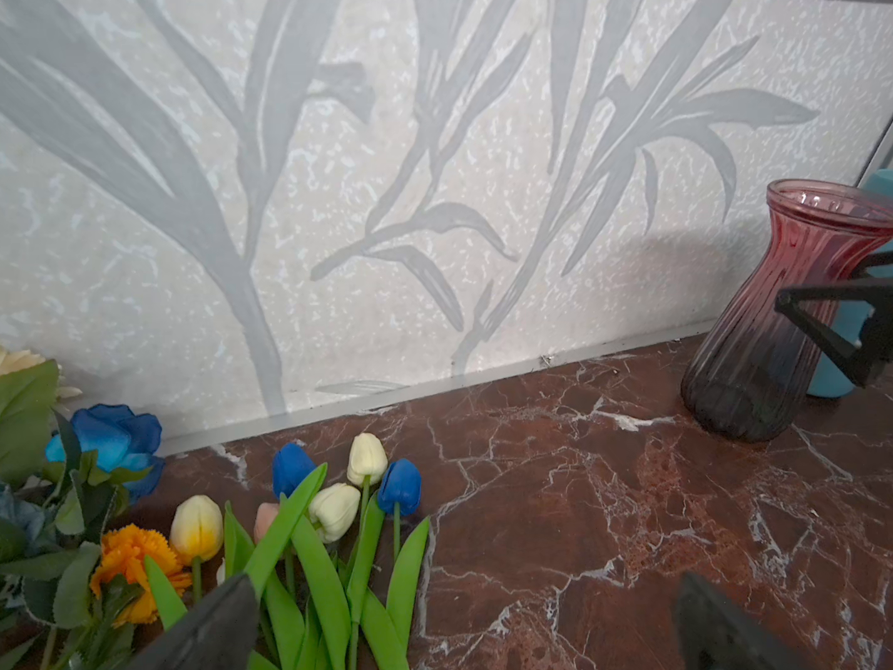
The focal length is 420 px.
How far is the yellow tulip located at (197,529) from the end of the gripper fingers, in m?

0.285

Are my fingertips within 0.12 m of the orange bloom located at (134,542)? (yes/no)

No

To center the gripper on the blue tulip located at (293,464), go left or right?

left

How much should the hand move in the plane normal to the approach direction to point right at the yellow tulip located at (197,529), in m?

left: 0.187, down: 0.148

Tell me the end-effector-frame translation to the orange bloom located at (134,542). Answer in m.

left: 0.206, down: 0.129, forward: 0.130

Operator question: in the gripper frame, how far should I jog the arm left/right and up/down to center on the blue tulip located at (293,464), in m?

left: 0.129, down: 0.128

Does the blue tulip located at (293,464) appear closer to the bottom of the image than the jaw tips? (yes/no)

No

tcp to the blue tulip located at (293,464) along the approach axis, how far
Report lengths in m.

0.197

